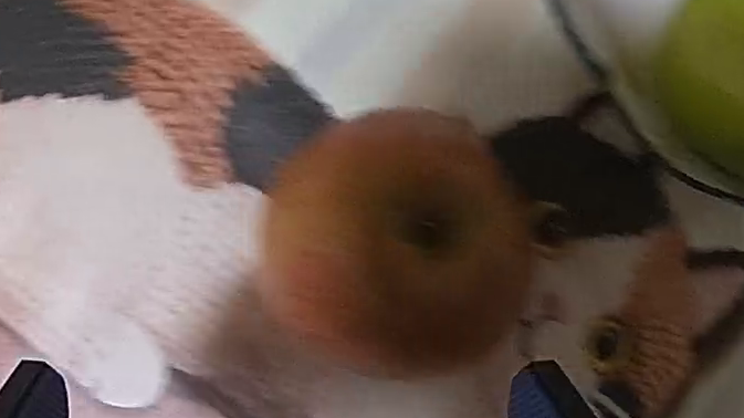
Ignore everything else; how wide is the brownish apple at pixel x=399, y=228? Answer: Best guess: 2 inches.
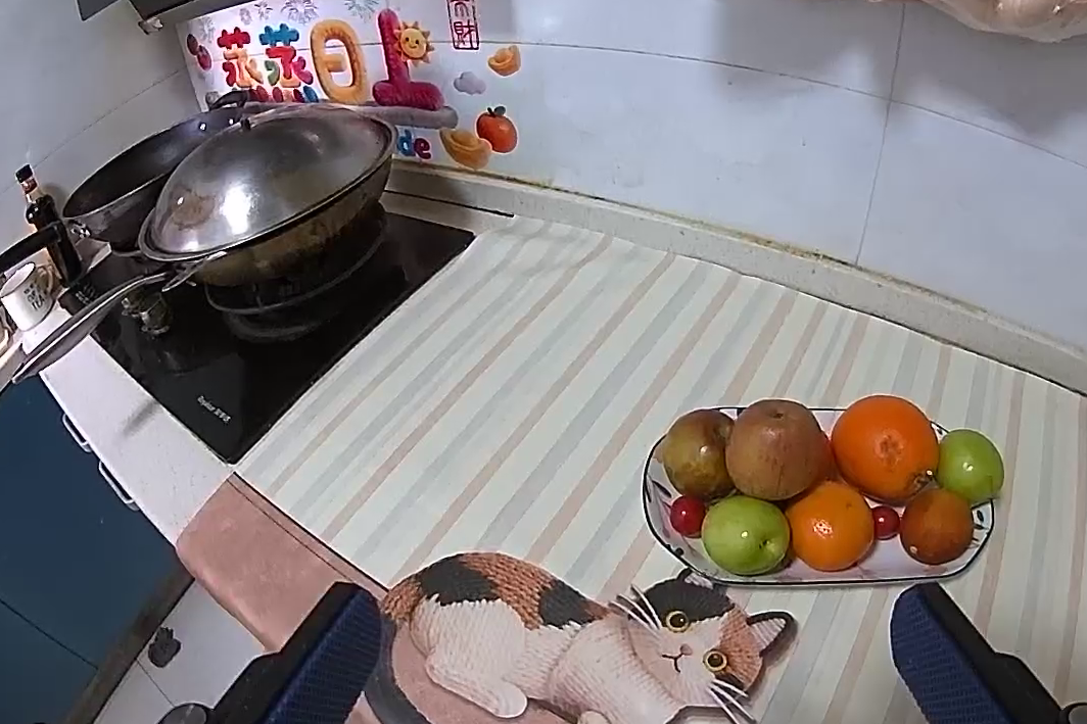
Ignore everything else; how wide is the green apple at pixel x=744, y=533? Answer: Best guess: 2 inches.
